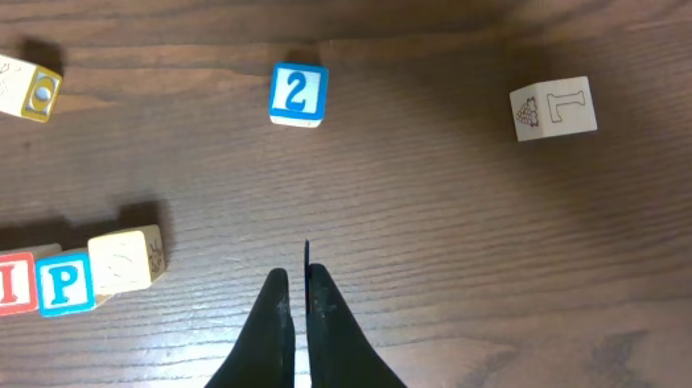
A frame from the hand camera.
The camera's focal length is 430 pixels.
To pick up the yellow-faced cube at [126, 251], how wide is it across? Give it in millimetres. Answer in JSON.
=> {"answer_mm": 36}
